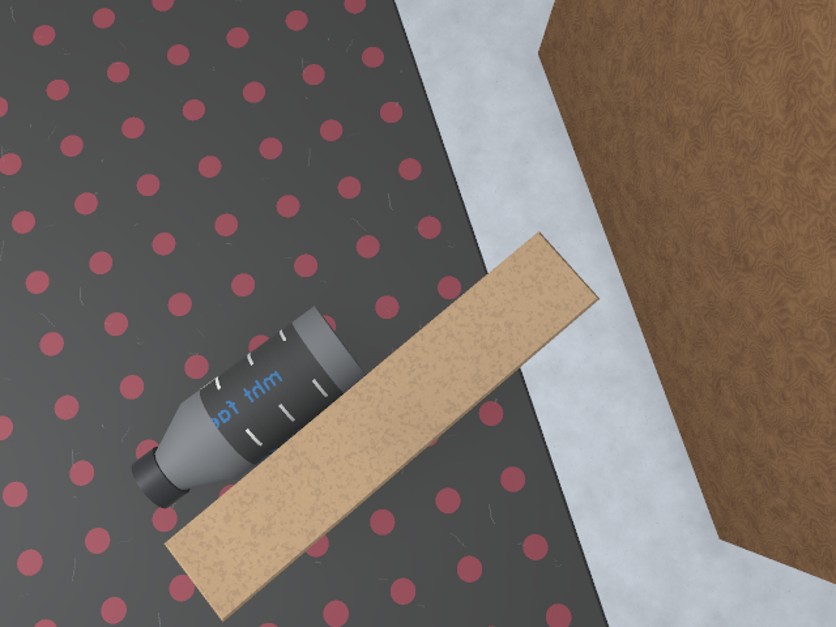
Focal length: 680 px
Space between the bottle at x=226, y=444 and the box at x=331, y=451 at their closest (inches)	0.5 in
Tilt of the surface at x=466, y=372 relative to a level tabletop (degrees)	0 deg
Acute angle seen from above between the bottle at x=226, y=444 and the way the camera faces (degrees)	54 deg
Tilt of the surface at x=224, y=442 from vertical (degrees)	70 deg
